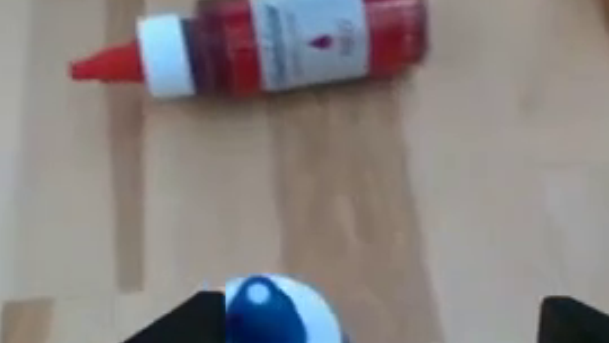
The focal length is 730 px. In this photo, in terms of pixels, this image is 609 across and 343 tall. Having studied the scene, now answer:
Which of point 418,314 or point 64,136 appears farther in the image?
point 64,136

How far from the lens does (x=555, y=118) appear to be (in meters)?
0.262

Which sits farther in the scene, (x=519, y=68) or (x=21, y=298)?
(x=519, y=68)

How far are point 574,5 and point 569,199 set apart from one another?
8.9 centimetres

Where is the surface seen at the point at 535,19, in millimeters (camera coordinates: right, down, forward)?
(90, -59, 286)

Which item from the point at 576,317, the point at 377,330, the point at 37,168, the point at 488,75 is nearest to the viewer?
the point at 576,317

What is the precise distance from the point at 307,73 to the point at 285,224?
52 millimetres

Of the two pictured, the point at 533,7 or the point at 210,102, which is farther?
the point at 533,7

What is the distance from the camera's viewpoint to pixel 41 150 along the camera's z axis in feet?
0.830

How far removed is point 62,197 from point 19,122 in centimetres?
3.5

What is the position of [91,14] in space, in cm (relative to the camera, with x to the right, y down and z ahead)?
(-8.1, -6.0, 28.4)

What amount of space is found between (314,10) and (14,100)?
0.112 meters

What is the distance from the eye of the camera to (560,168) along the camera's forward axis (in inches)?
9.92

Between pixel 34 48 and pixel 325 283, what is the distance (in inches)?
5.57

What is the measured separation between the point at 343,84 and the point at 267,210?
0.190 ft

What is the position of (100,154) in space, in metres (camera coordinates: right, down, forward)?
(-0.070, -0.006, 0.252)

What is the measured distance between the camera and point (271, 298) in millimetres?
118

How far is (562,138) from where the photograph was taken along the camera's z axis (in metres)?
0.258

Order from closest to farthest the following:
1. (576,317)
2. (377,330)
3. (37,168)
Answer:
1. (576,317)
2. (377,330)
3. (37,168)

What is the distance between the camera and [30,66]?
0.271 meters

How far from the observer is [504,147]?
25.6 centimetres

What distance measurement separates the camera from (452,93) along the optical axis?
0.878 feet

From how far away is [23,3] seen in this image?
0.287 meters
